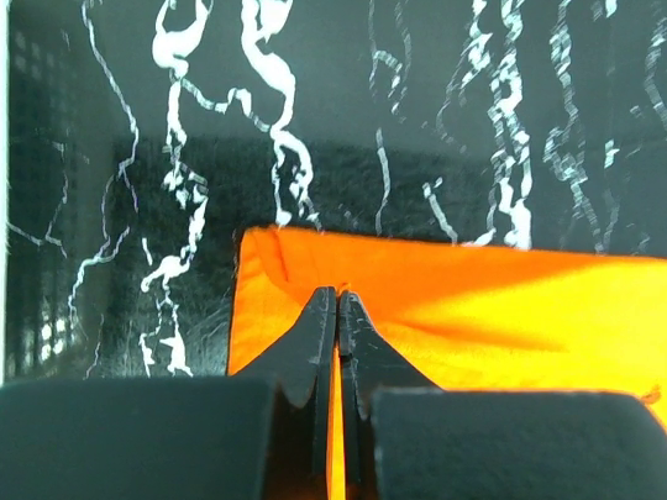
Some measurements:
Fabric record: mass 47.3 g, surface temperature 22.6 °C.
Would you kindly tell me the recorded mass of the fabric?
47.3 g
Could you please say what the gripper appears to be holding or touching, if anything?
Apparently the orange fabric
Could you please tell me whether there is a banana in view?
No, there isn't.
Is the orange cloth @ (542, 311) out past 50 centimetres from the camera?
No.
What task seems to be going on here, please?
Handling fabric, perhaps folding it
